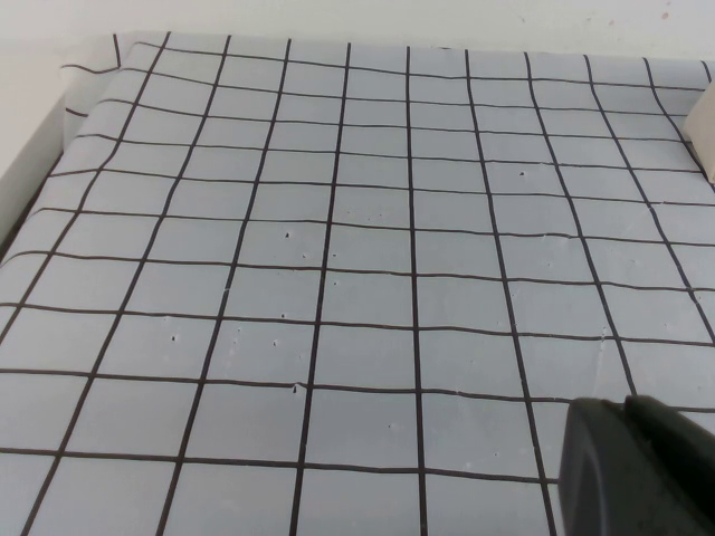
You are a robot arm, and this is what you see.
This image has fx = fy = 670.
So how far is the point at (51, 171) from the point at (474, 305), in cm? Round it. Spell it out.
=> thirty-one centimetres
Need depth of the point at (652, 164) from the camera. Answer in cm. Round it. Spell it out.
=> forty-five centimetres
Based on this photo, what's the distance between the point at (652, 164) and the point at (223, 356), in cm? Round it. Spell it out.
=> thirty-one centimetres
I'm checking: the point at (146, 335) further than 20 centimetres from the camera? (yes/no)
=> yes
